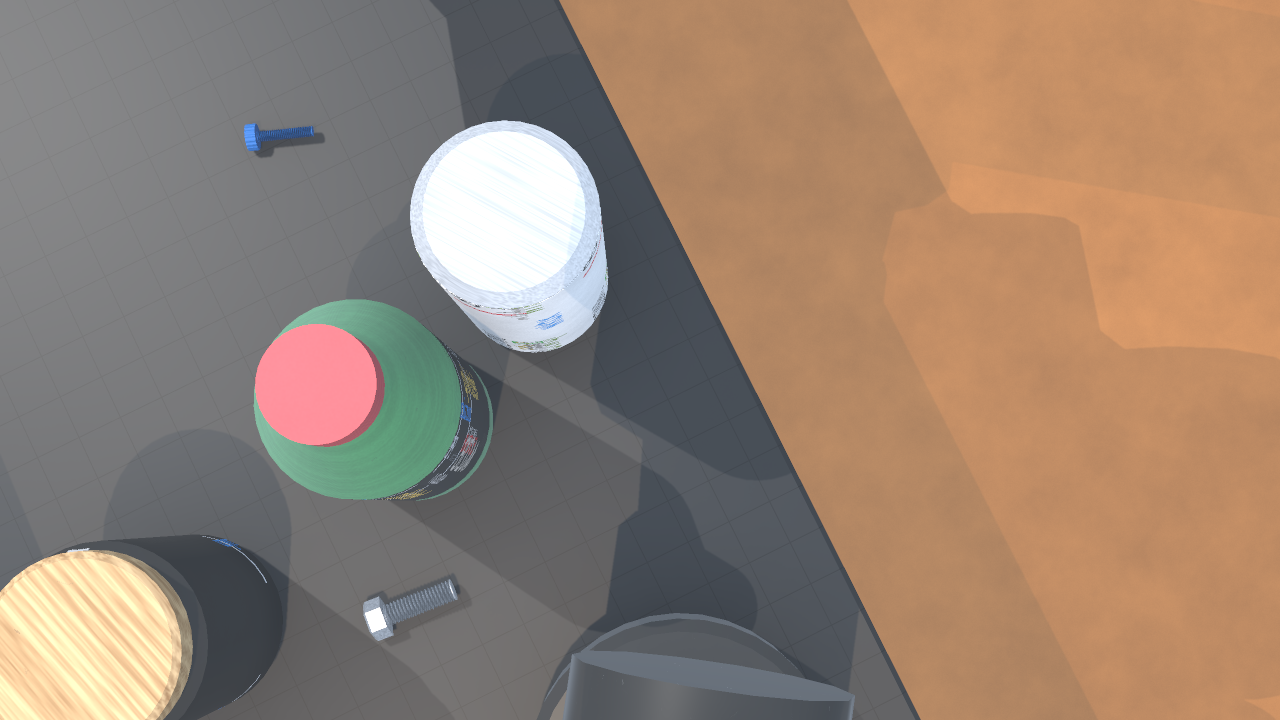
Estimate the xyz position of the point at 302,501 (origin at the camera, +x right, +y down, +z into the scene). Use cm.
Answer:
(-12.0, 5.0, 56.0)

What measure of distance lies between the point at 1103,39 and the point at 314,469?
1.042m

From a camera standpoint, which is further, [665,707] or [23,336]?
[23,336]

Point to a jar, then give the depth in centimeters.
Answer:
[136, 630], 43.4 centimeters

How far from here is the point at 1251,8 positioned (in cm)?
130.9

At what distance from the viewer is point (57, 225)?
569mm

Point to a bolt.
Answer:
(404, 608)

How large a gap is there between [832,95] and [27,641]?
97.3cm

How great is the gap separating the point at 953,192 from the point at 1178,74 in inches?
8.38

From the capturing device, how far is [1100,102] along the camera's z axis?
4.268 feet

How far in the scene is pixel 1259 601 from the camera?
1.264 meters

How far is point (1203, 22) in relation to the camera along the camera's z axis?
4.290 ft

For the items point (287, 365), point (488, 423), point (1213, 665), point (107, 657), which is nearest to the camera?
point (287, 365)

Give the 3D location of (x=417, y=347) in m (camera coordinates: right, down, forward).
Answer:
(-0.061, -0.003, 0.432)

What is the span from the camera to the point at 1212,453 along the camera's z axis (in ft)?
4.182

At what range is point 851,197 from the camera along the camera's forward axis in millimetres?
1293

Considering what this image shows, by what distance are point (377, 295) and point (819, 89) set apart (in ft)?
2.622

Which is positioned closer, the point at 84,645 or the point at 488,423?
the point at 84,645

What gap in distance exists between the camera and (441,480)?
1.634 ft
